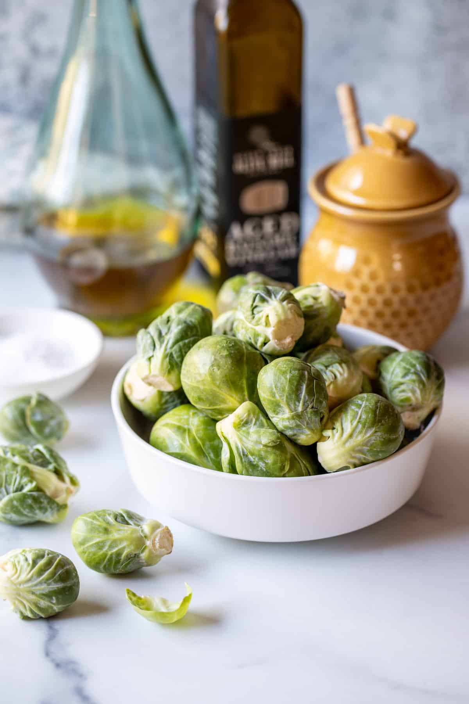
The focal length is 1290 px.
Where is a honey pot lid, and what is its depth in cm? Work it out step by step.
Pixel: (388, 171)
Edge pixels: (326, 176), (450, 172)
Size in the image = √((450 - 326)² + (176 - 172)²) = 124 px
Physical size ≈ 7.1 cm
Depth = focal length · physical size / size in the image = 1290 · 7.1 / 124 = 73.9 cm
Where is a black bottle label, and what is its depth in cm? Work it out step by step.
Pixel: (249, 193)
Edge pixels: (247, 117), (250, 270)
Size in the image = √((250 - 247)² + (270 - 117)²) = 153 px
Physical size ≈ 9.7 cm
Depth = focal length · physical size / size in the image = 1290 · 9.7 / 153 = 81.8 cm
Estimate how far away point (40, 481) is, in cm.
62.9
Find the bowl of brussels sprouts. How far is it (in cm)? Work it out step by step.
Pixel: (274, 416)
Edge pixels: (111, 399), (434, 427)
Size in the image = √((434 - 111)² + (427 - 399)²) = 324 px
Physical size ≈ 15.3 cm
Depth = focal length · physical size / size in the image = 1290 · 15.3 / 324 = 60.9 cm
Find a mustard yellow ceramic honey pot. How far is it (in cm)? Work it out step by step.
Pixel: (388, 236)
Edge pixels: (367, 126), (409, 345)
Size in the image = √((409 - 367)² + (345 - 126)²) = 223 px
Physical size ≈ 13.0 cm
Depth = focal length · physical size / size in the image = 1290 · 13.0 / 223 = 75.2 cm
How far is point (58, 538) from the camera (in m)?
0.63
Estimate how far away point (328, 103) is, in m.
0.99
